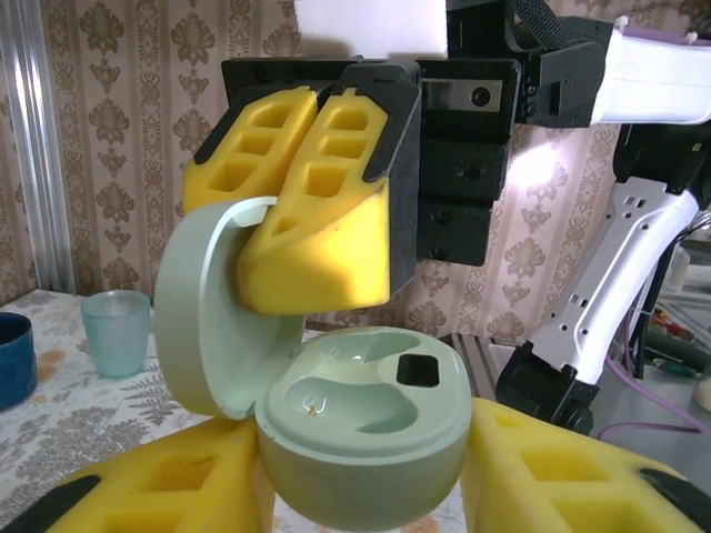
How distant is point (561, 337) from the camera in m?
0.409

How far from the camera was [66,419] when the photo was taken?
479 millimetres

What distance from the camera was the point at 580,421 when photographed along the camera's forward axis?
0.396 metres

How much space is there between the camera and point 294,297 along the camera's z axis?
0.091 meters

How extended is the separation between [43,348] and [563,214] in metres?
0.798

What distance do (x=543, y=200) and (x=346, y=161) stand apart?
0.664 meters

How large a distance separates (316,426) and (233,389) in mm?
18

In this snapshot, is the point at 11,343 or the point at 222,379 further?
the point at 11,343

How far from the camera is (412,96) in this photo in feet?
0.372

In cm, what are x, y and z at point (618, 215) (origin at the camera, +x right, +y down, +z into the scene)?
(24.4, -4.8, 40.5)

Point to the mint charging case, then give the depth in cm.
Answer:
[366,428], 8.2 cm

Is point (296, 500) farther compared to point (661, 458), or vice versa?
point (661, 458)

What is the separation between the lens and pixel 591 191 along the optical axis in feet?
2.229

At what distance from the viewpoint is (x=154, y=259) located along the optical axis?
0.774 metres

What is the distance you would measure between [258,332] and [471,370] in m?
0.622

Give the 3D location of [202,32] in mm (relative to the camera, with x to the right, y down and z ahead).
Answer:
(-234, -351, 642)

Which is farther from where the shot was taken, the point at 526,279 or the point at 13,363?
the point at 526,279

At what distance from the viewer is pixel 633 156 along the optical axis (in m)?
0.409
